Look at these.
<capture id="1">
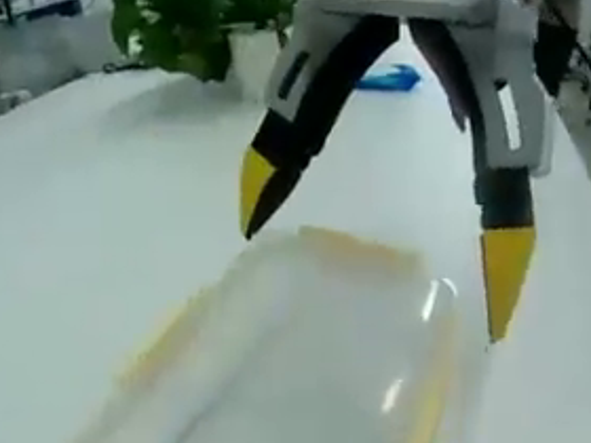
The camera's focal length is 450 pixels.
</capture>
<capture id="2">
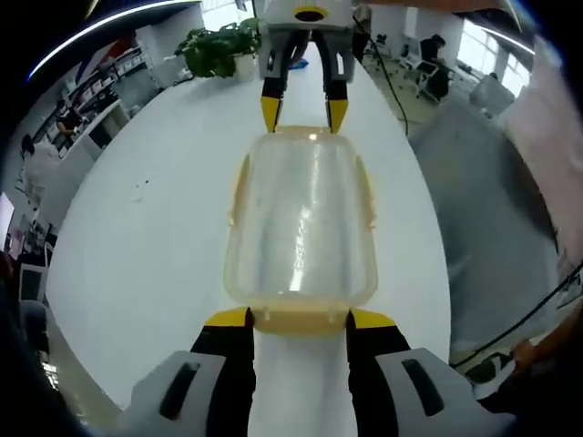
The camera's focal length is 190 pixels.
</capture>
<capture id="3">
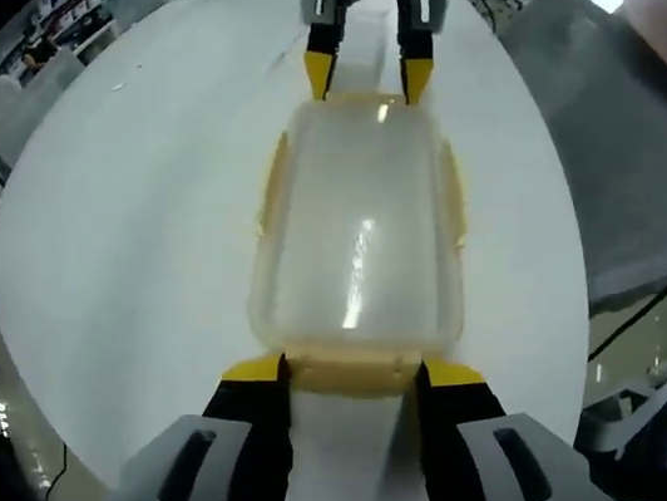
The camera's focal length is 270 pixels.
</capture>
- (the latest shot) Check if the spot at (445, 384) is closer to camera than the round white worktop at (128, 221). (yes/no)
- yes
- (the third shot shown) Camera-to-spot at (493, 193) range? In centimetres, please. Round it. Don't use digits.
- sixteen centimetres
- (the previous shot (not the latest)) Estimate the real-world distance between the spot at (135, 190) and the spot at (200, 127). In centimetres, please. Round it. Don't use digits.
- twenty-four centimetres
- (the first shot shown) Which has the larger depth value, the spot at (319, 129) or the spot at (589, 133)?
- the spot at (589, 133)
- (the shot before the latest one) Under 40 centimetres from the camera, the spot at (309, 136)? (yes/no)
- yes
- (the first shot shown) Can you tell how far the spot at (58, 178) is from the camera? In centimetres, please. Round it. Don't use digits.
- fifty centimetres
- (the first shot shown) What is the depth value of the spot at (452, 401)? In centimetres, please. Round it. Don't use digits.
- twenty-two centimetres
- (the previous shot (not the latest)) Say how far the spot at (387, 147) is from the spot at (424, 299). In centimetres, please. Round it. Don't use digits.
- thirty centimetres
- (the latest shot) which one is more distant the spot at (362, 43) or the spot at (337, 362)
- the spot at (362, 43)
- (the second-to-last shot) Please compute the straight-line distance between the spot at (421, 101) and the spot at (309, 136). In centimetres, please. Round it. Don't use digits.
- three hundred twenty-two centimetres
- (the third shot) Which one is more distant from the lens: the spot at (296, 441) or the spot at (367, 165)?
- the spot at (367, 165)
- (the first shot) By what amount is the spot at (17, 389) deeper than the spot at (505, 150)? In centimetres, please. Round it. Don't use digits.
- seven centimetres
